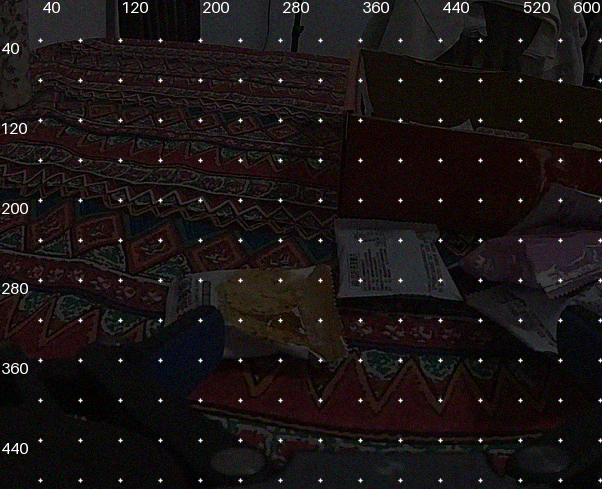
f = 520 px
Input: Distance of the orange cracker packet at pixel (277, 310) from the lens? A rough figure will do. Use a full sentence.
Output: From where the picture was taken, the orange cracker packet at pixel (277, 310) is about 227 mm away.
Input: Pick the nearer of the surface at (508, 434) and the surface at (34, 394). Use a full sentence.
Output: For the surface at (508, 434) versus the surface at (34, 394), closer to the camera is the surface at (34, 394).
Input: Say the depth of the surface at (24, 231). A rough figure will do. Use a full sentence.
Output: The distance between the lens and the surface at (24, 231) is 282 mm.
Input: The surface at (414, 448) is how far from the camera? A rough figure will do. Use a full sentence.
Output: The surface at (414, 448) is at a depth of 180 mm.
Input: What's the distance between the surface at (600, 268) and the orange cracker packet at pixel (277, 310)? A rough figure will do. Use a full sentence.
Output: The distance from the surface at (600, 268) to the orange cracker packet at pixel (277, 310) is 144 mm.
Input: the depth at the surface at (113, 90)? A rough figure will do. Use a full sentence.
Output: Along the camera's viewing axis, the surface at (113, 90) is 532 mm out.
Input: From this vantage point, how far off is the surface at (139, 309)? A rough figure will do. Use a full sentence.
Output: The distance from the camera to the surface at (139, 309) is 237 mm.
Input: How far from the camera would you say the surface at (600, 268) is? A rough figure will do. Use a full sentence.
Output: The depth of the surface at (600, 268) is 203 mm.
